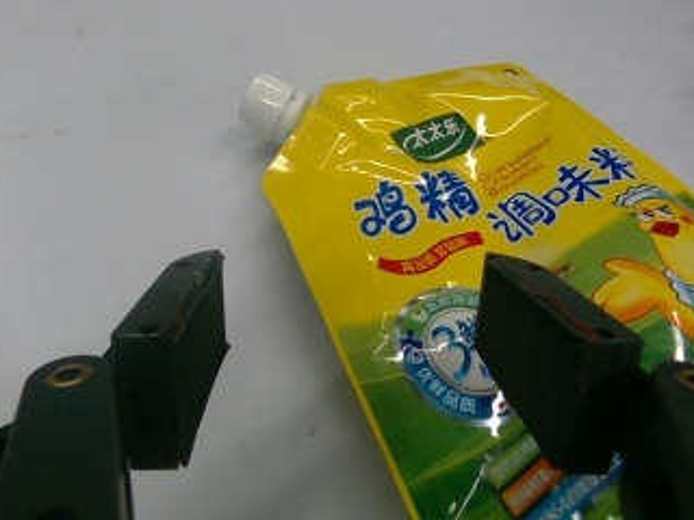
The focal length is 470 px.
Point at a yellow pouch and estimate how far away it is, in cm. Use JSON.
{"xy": [445, 167], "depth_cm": 17.6}
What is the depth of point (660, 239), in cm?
13.4
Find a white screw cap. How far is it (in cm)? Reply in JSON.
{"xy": [276, 102], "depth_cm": 16.8}
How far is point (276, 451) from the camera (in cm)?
12.7
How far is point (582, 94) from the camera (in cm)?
21.7
